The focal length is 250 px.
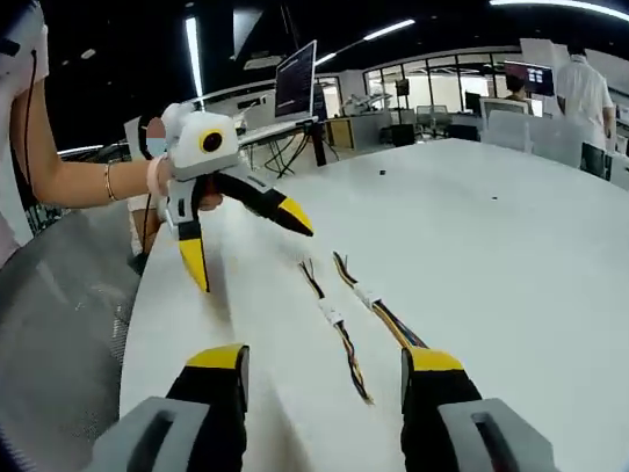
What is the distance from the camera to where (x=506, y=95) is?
3331 mm

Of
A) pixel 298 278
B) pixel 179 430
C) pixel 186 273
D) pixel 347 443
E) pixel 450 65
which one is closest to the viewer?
pixel 179 430

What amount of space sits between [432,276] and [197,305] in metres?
0.261

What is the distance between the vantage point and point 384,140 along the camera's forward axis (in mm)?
4899

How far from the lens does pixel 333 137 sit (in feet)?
16.385

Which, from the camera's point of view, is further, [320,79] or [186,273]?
[320,79]

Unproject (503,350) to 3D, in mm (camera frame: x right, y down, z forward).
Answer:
(146, 88, 132)

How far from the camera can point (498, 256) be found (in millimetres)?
226

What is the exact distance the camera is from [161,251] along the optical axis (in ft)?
1.368

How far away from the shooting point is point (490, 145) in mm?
787

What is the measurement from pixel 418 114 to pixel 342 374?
229.60 inches

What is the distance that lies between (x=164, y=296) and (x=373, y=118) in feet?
17.426

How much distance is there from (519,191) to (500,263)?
280 millimetres

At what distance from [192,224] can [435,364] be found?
0.233 meters

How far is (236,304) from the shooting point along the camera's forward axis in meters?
0.248

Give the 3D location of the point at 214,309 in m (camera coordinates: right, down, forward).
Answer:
(-0.111, 0.080, 0.246)

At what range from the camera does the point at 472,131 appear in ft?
10.851

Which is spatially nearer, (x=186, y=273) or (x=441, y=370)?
(x=441, y=370)

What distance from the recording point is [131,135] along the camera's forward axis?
3.708 metres

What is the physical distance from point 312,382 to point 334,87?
651.5 cm

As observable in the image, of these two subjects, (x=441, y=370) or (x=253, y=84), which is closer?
(x=441, y=370)

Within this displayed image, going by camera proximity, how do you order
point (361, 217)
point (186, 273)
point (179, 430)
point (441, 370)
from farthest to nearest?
point (361, 217)
point (186, 273)
point (441, 370)
point (179, 430)

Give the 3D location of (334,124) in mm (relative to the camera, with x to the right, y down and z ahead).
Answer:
(420, -2366, 4817)
